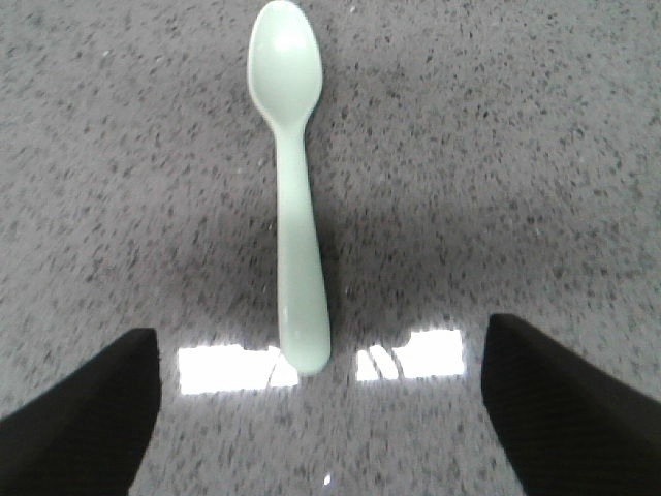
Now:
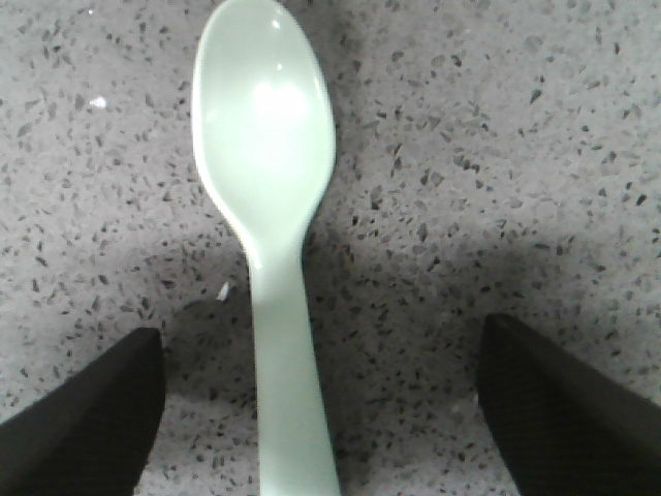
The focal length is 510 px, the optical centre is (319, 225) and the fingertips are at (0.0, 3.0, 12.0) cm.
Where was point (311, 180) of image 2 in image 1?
[309, 91]
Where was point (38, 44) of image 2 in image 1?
[164, 26]
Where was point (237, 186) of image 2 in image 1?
[269, 95]
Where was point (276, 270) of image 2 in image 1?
[290, 141]
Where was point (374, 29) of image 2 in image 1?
[344, 22]
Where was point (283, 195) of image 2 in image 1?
[294, 101]
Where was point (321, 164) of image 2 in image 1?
[315, 82]
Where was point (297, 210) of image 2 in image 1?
[302, 109]
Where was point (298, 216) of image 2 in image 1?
[303, 112]
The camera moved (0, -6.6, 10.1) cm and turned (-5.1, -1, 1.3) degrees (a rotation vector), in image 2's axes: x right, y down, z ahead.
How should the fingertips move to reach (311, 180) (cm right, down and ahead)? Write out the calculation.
Same point in image 1: (309, 91)
Lens distortion: small
With the camera's turn undone = (309, 91) rotated by (5.1, 1, -1.3) degrees = (314, 41)
Parallax in y = 41 − 180 = -139 px
Pixels from centre = 41 − 225 = -184 px
Depth = (focal length × move down − pixels from centre × move ahead) / parallax = (510 × (-6.6) − (-184) × 10.1) / (-139) = (-3366 − (-1858.4)) / (-139) = -1507.6 / (-139) = 10.8 cm
Right of the camera = (x − centre x) × depth / focal length = (311 − 319) × 10.8 / 510 = -0.2 cm
Down from the camera = (y − centre y) × depth / focal length = (180 − 225) × 10.8 / 510 = -1.0 cm
From the fingertips = (right, down, depth) − fingertips = (-0.2, -1.0, 10.8) − (0.0, 3.0, 12.0) = (-0.2, -4.0, -1.2) cm
Would closing now pinch that exact spot? no
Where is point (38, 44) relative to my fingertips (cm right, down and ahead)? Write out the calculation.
Same point in image 1: (164, 26)
Lens distortion: small
With the camera's turn undone = (164, 26) rotated by (5.1, 1, -1.3) degrees = (163, -23)
Parallax in x = 163 − 38 = 125 px
Pixels from centre = 163 − 319 = -156 px
Depth = (focal length × move right − pixels from centre × move ahead) / parallax = (510 × 0 − (-156) × 10.1) / 125 = (0 − (-1575.6)) / 125 = 1575.6 / 125 = 12.6 cm
Right of the camera = (x − centre x) × depth / focal length = (38 − 319) × 12.6 / 510 = -6.9 cm
Down from the camera = (y − centre y) × depth / focal length = (44 − 225) × 12.6 / 510 = -4.5 cm
From the fingertips = (right, down, depth) − fingertips = (-6.9, -4.5, 12.6) − (0.0, 3.0, 12.0) = (-6.9, -7.5, 0.6) cm
Would closing now pinch that exact spot? no
